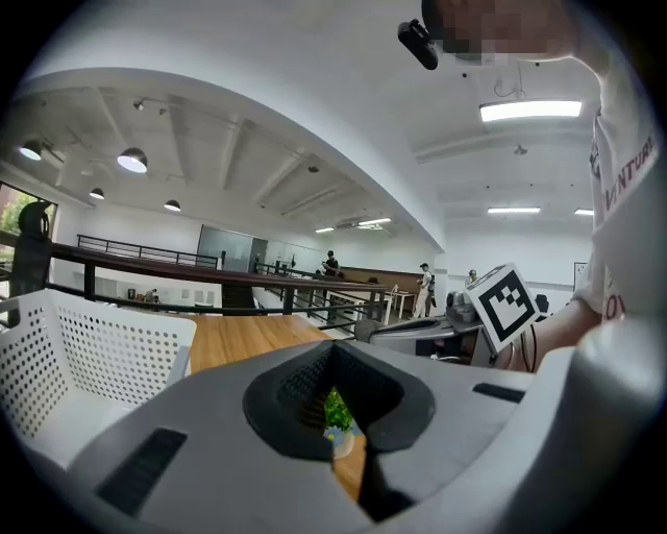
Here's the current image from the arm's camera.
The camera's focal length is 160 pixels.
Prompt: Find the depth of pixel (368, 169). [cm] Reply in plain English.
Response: From where the picture was taken, pixel (368, 169) is about 117.9 cm away.

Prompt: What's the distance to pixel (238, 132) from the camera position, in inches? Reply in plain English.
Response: The estimated depth of pixel (238, 132) from the camera is 91.3 in.

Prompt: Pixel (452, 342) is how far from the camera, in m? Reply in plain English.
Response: The z-distance from the camera to pixel (452, 342) is 0.139 m.

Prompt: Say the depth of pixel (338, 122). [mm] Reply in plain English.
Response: The distance between the lens and pixel (338, 122) is 956 mm.

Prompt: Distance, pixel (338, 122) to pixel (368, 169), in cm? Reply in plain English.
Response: The distance of pixel (338, 122) from pixel (368, 169) is about 44.6 cm.

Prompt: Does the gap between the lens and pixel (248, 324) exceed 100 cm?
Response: Nope

